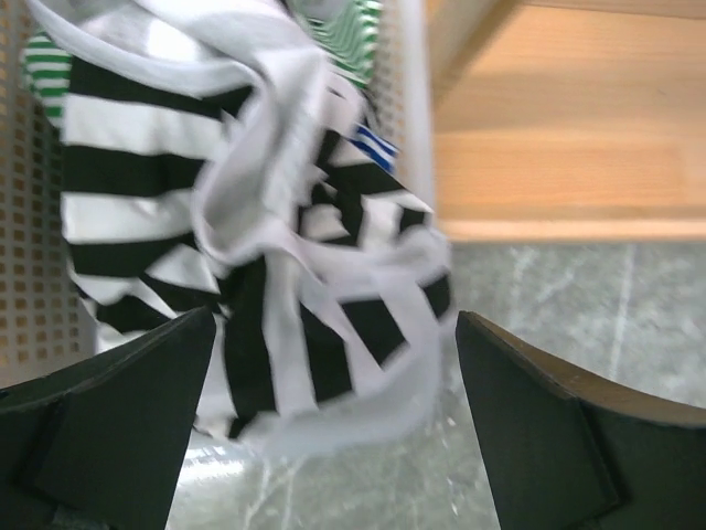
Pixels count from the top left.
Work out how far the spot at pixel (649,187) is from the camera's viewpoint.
About 39.6 centimetres.
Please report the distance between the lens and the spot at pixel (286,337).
About 18.6 centimetres.
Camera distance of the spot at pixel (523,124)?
About 38.1 centimetres.
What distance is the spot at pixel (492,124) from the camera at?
About 37.6 centimetres.
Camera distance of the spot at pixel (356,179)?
About 22.7 centimetres.
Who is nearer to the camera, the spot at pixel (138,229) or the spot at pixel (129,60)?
The spot at pixel (129,60).
